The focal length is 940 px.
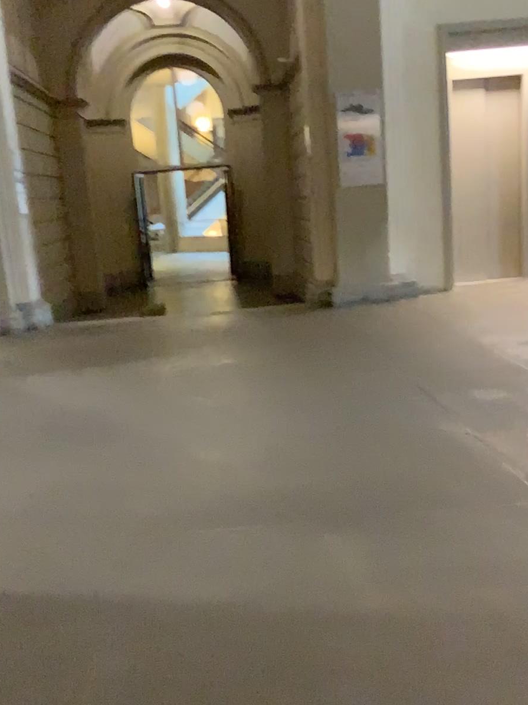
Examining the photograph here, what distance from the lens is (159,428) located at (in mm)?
4928

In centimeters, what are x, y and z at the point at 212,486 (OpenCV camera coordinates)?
(-22, 57, 396)

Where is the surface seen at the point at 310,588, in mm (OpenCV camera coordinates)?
(145, 739, 2907)

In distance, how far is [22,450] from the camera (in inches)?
185

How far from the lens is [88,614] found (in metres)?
2.83

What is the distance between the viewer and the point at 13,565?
128 inches

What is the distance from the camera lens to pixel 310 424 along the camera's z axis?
4.81 m

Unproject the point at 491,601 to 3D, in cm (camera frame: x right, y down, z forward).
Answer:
(66, 73, 271)

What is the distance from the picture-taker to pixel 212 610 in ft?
9.22

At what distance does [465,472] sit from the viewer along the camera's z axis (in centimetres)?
389

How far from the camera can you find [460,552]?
3.08m

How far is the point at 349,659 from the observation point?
96.1 inches
